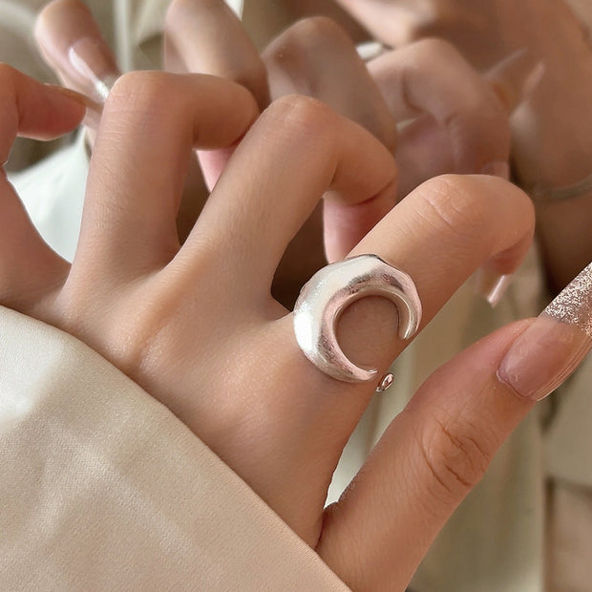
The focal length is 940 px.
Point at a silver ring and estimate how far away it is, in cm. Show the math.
Location: (338, 298)
Endpoints: (303, 350), (399, 269)
Size in pixels = sqrt((399 - 303)**2 + (350 - 269)**2) = 126 px
Actual size ~ 2.2 cm
Distance = focal length * actual size / size in pixels = 940 * 2.2 / 126 = 16.4 cm
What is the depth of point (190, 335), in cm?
17.0
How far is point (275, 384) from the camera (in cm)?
16.5
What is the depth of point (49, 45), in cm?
23.8
